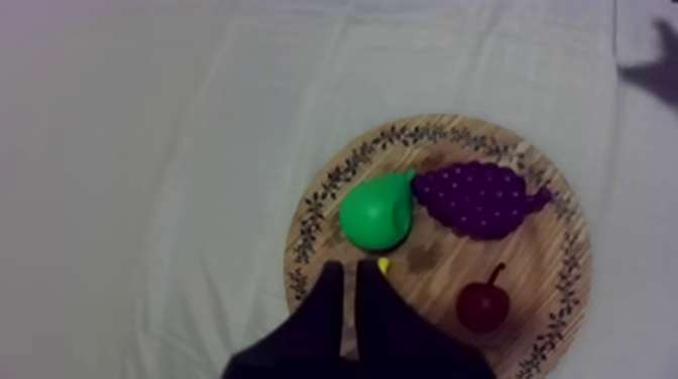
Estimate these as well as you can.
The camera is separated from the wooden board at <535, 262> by 34.9 cm.
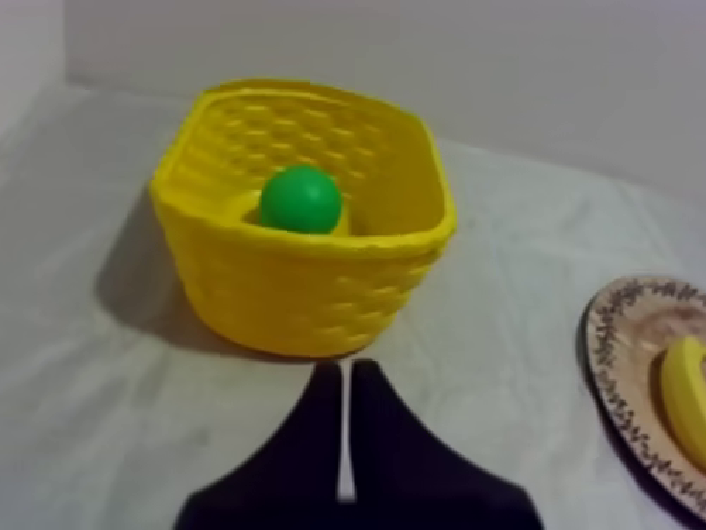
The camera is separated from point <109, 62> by 62.8 cm.
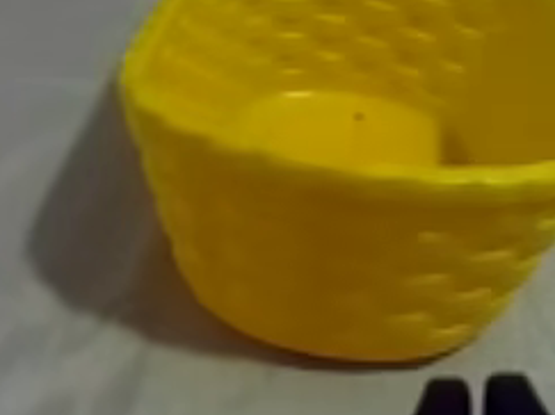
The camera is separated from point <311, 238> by 30.9 cm.
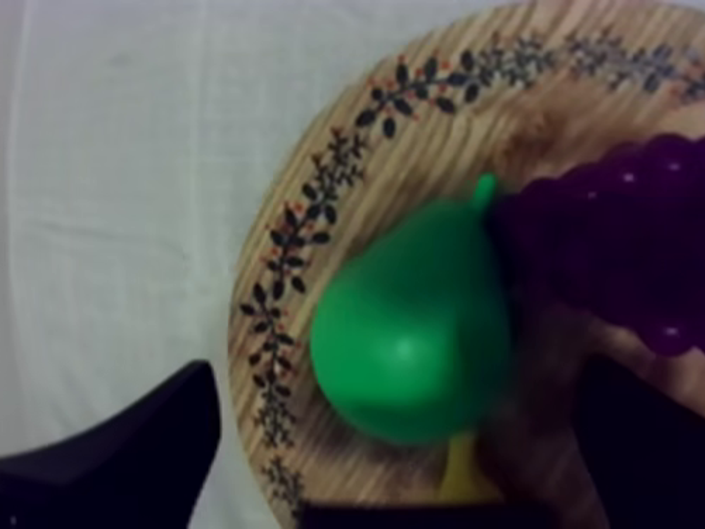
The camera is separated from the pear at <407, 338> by 16.3 cm.
